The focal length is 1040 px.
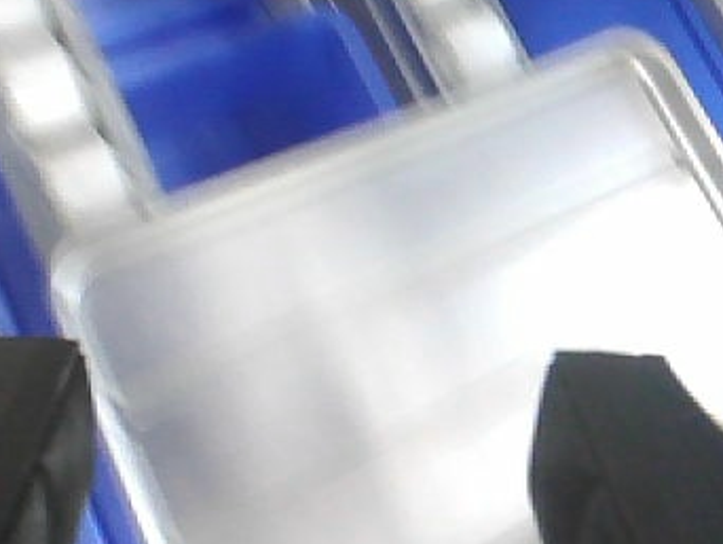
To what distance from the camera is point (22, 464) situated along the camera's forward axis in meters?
0.094

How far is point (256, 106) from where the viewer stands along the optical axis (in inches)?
28.92

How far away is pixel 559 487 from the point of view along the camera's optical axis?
0.106 meters

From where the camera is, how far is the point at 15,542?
88 mm

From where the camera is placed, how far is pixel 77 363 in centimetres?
11.1

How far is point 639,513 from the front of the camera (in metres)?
0.091

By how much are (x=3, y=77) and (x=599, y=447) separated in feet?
0.982

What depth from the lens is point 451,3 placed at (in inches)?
20.79

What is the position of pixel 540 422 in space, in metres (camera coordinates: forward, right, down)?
(0.114, 0.019, 0.016)

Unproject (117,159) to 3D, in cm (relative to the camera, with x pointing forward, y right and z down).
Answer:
(35.1, -8.3, -3.8)

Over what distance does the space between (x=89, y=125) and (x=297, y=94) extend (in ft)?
1.111

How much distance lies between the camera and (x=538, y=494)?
0.378 feet

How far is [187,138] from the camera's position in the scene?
0.769m

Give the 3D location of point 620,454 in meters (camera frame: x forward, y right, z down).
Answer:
(0.099, 0.023, 0.016)
